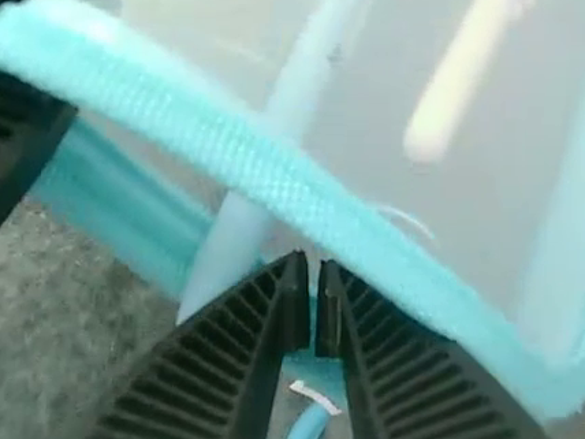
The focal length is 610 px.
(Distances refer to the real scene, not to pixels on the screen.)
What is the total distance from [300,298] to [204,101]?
42mm

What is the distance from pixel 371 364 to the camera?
96 millimetres

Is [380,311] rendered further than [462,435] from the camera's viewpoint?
Yes

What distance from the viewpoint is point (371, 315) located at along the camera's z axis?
10.5cm

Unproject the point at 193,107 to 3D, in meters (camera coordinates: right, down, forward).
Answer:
(-0.015, -0.017, 0.093)

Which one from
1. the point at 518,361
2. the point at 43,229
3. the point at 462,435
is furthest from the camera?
the point at 43,229

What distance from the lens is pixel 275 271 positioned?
11.9cm

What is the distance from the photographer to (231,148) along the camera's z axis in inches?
3.69

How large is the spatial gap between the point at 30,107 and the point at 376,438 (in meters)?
0.07

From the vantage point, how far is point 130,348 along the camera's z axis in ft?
0.66

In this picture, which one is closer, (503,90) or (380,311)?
(380,311)

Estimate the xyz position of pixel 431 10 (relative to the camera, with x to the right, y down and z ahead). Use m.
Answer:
(0.042, -0.064, 0.181)

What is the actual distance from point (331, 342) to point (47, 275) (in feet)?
0.40

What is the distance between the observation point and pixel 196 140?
93 millimetres

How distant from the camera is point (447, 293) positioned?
100mm

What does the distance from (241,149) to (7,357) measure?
0.462 feet

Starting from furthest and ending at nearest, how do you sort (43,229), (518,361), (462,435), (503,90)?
1. (43,229)
2. (503,90)
3. (518,361)
4. (462,435)

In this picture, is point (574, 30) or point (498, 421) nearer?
point (498, 421)

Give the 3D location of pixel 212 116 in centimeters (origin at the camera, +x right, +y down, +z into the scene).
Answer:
(-1.2, -1.5, 9.3)

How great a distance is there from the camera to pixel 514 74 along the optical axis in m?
0.18

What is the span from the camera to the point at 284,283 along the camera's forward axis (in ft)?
0.38

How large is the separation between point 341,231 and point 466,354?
27mm

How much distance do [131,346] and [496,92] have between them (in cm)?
13.6
